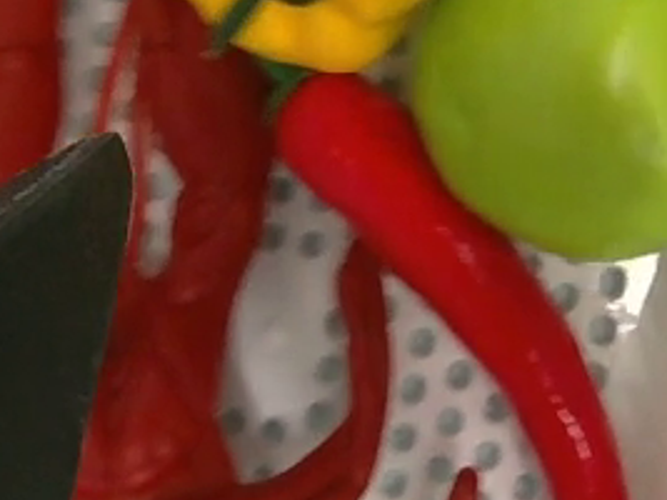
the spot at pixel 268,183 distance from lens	24.2 centimetres
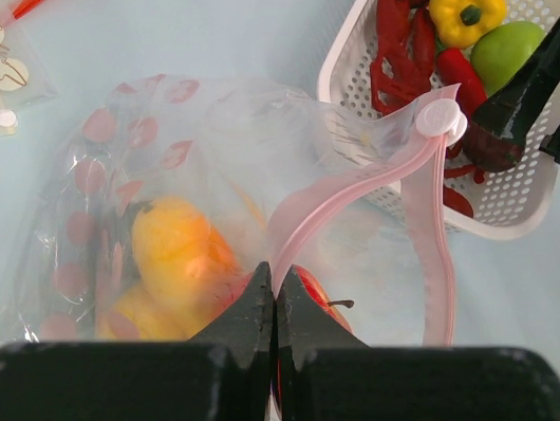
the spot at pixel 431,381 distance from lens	3.2 centimetres
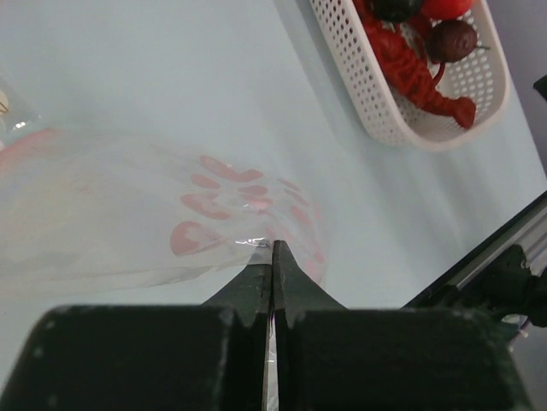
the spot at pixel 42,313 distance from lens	30.7 centimetres
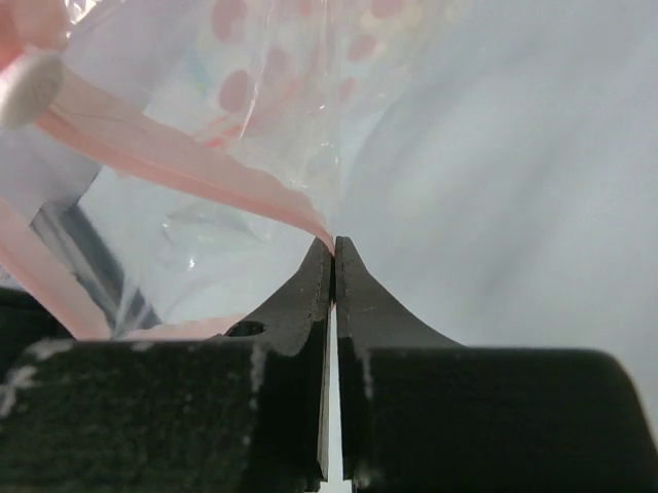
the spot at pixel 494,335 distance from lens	29.3 centimetres
